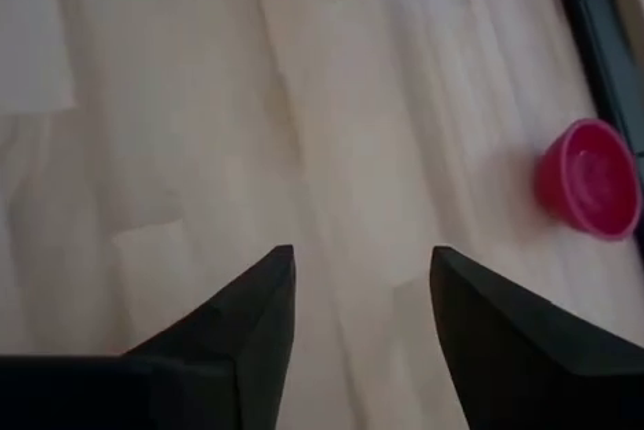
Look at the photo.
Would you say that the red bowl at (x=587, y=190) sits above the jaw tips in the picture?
yes
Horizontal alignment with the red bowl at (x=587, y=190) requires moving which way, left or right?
right
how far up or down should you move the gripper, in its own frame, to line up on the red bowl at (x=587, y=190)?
105 millimeters down
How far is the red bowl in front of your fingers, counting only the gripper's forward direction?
315 millimeters
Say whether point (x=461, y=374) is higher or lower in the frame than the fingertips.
lower
